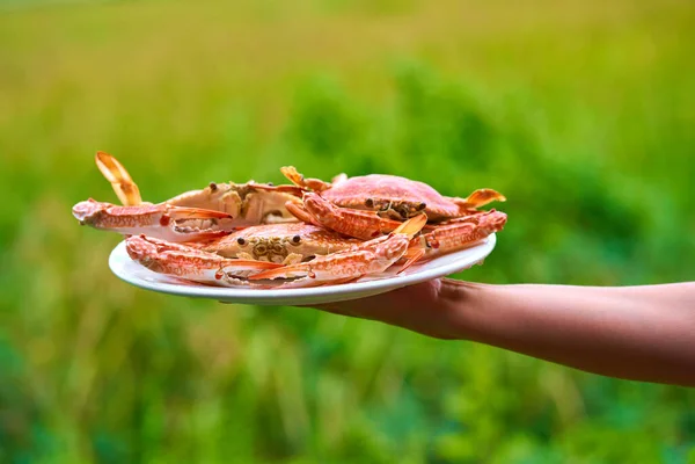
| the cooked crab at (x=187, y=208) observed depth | 90.8 cm. |
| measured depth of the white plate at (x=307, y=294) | 78.5 cm. |
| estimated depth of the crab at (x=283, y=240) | 85.5 cm. |
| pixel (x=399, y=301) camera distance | 92.0 cm. |
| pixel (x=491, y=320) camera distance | 91.5 cm. |
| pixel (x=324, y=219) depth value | 85.9 cm. |
